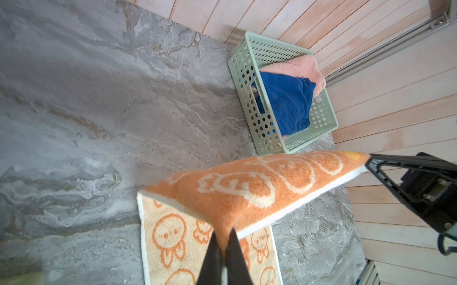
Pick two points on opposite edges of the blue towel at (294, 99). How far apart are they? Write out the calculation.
True size ≈ 16.9 cm
Edges: (286, 75), (304, 128)
Apparent size = √((304 − 286)² + (128 − 75)²) = 56 px
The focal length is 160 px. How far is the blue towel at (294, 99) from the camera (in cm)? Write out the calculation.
Depth = focal length × true size ÷ apparent size = 160 × 16.9 ÷ 56 = 48.3 cm
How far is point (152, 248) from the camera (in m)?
0.224
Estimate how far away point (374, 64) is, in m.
0.616
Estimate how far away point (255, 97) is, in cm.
36.3
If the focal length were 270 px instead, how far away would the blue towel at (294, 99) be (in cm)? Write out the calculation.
Depth = focal length × true size ÷ apparent size = 270 × 16.9 ÷ 56 = 81.5 cm
